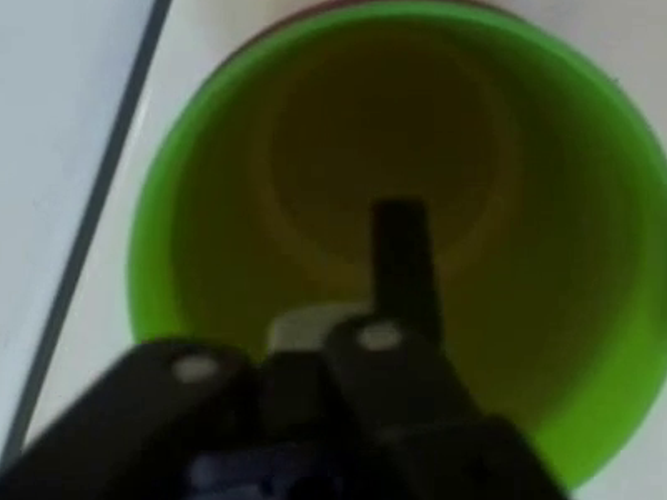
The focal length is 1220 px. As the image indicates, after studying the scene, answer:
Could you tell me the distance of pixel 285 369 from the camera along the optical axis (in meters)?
0.130

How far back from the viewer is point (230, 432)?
11.5 centimetres

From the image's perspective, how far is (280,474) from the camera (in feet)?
0.390

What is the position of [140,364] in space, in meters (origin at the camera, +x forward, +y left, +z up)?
(0.120, 0.019, -0.011)

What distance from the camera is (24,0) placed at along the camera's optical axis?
255mm

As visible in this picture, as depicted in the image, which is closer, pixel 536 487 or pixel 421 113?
pixel 536 487

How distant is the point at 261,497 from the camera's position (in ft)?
0.392

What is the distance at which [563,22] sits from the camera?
26.3 cm

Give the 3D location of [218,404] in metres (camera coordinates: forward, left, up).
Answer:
(0.115, 0.011, -0.014)

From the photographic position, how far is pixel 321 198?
263 mm

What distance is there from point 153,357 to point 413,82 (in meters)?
0.145

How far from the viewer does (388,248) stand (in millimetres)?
149

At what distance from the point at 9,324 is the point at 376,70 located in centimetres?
10.2

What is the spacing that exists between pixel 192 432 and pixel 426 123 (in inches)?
6.05

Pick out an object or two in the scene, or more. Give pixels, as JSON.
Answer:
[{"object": "green cup", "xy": [652, 279]}, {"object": "purple cup", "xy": [350, 12]}]

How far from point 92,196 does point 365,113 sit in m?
0.064
